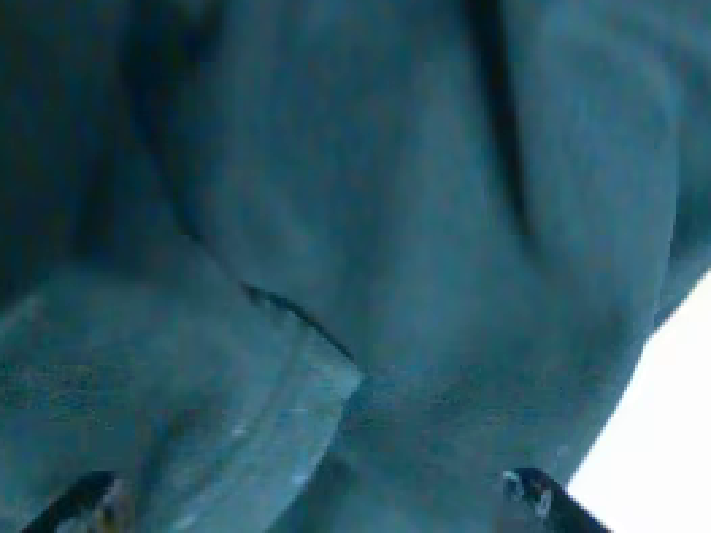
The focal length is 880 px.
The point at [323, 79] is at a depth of 22.3 centimetres.
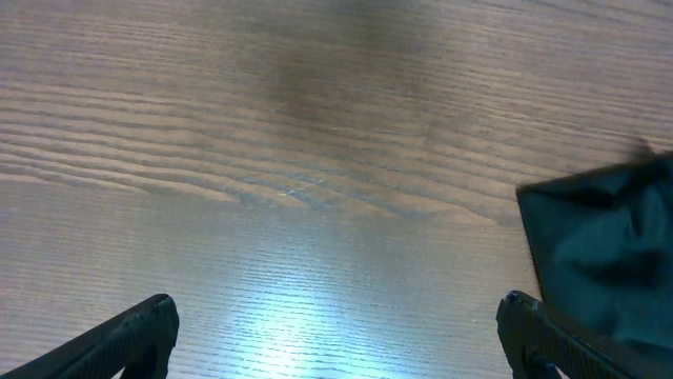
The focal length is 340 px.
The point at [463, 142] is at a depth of 29.5 centimetres.
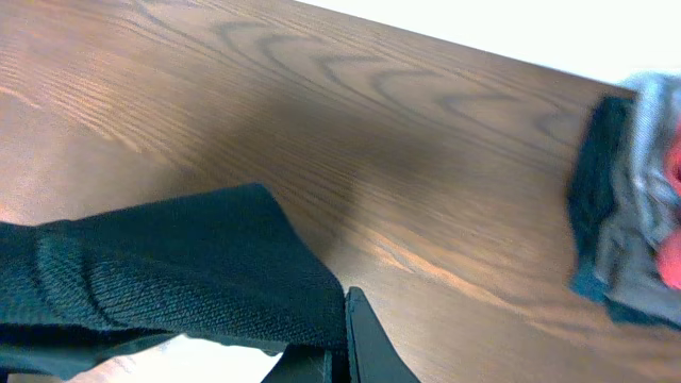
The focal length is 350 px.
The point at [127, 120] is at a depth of 56.9 centimetres.
